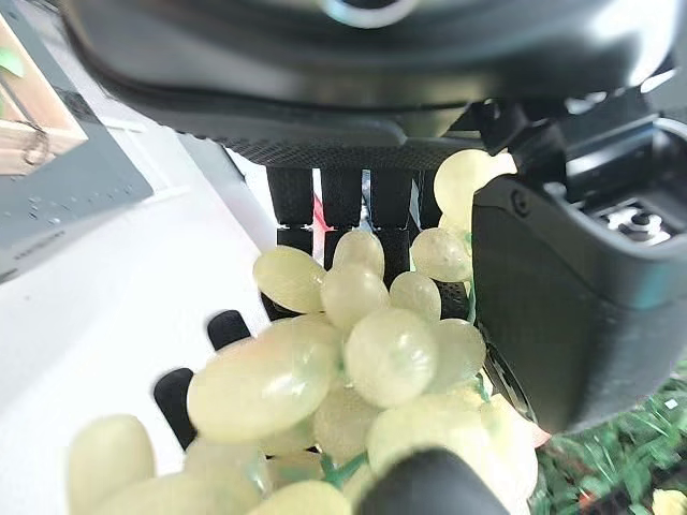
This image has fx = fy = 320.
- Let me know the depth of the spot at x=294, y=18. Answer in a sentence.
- From the lens, the spot at x=294, y=18 is about 42 millimetres away.
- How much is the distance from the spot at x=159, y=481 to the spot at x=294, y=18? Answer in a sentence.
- The distance separating the spot at x=159, y=481 and the spot at x=294, y=18 is roughly 101 millimetres.
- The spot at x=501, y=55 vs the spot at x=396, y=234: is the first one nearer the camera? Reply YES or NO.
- YES.
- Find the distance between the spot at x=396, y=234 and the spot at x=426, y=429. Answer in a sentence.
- The actual distance between the spot at x=396, y=234 and the spot at x=426, y=429 is close to 92 millimetres.
